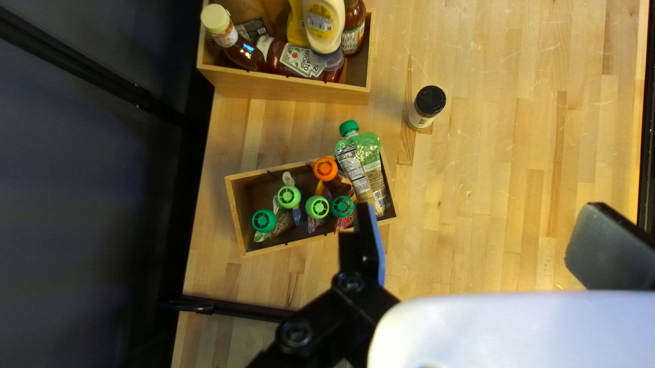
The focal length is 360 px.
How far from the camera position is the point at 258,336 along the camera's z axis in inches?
24.77

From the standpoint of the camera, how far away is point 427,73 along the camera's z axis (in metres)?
0.655

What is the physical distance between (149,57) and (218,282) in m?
0.481

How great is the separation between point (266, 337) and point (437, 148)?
1.482ft

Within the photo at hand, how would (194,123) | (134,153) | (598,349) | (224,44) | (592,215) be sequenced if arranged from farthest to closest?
(194,123) → (134,153) → (224,44) → (592,215) → (598,349)

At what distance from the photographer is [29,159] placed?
1.682ft

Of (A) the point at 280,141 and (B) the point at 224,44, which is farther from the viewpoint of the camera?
(A) the point at 280,141

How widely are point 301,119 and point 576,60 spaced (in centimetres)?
50.3

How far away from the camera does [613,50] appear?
2.087 feet

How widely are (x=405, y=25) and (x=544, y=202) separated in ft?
1.327

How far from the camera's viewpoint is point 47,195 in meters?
0.547

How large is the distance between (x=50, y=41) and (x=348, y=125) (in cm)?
43.9

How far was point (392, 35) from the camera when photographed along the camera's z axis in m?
0.665

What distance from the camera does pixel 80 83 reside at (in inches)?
23.06

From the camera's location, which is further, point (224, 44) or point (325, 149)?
point (325, 149)

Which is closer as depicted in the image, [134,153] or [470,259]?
[470,259]

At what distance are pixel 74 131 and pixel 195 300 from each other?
13.57 inches

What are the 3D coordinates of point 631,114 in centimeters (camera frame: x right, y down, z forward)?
(53.4, -13.8, 62.4)

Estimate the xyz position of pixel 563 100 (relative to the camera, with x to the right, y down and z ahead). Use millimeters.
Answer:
(421, -166, 634)

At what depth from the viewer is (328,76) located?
59.7 centimetres

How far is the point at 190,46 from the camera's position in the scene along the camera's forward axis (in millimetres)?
883

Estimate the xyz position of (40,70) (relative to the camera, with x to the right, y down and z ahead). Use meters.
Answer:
(-0.408, -0.178, 0.515)

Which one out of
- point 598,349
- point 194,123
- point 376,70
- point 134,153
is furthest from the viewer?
point 194,123
